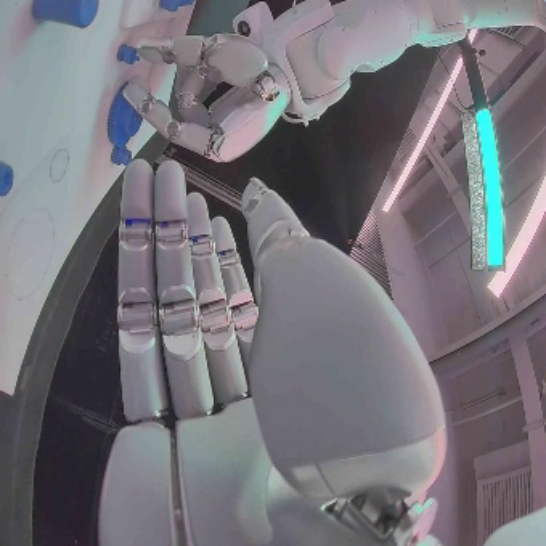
Q: Guess how far the point at <262, 172> is from the lens. Give it in cm. Number only.
A: 107.5
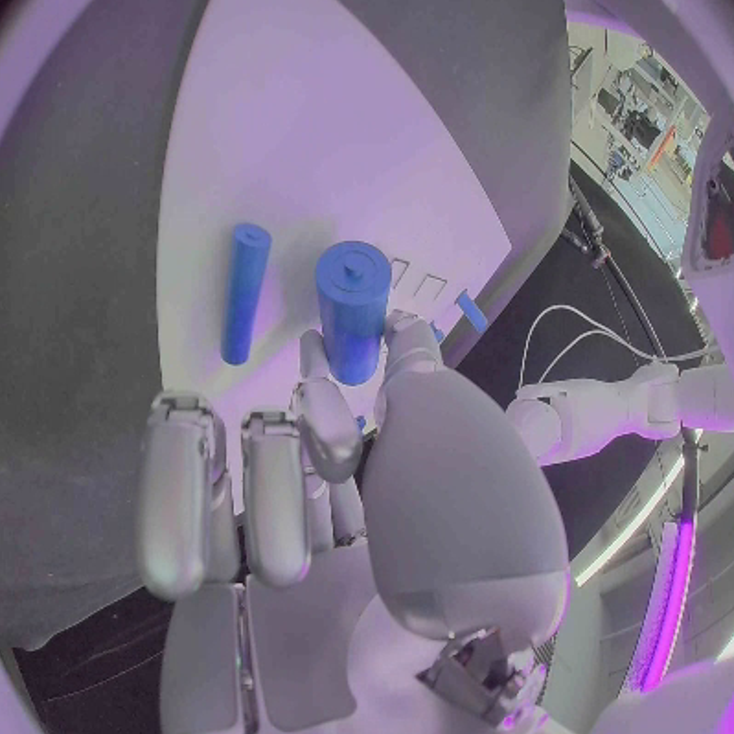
Q: Guess how far the slim blue peg @ <243, 291> is from the lens. Give it in cm. Number only.
A: 8.6
